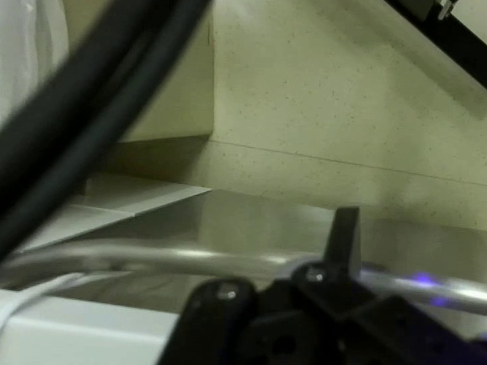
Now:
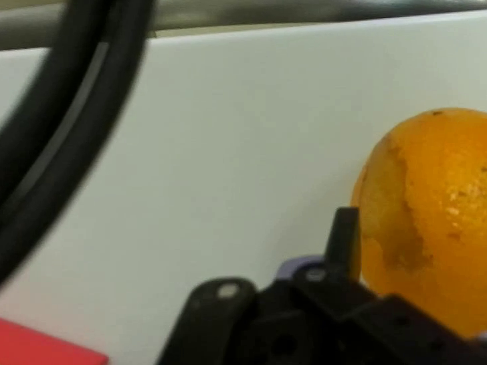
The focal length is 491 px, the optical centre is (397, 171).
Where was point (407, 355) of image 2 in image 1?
on the gripper
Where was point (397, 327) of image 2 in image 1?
on the gripper
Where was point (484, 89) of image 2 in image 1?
out of view
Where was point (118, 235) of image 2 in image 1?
out of view
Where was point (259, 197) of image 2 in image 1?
out of view
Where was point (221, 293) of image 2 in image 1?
on the gripper
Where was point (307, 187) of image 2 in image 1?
out of view
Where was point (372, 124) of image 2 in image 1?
out of view
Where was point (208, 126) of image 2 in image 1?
out of view
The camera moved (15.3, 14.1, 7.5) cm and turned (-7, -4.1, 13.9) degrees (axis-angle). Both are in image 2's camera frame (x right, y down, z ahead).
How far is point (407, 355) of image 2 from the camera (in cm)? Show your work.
Match in image 1: it moves with the camera, so can't triangulate
Depth: about 8.3 cm
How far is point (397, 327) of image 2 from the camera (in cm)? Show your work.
Match in image 1: it moves with the camera, so can't triangulate
Depth: about 9.0 cm
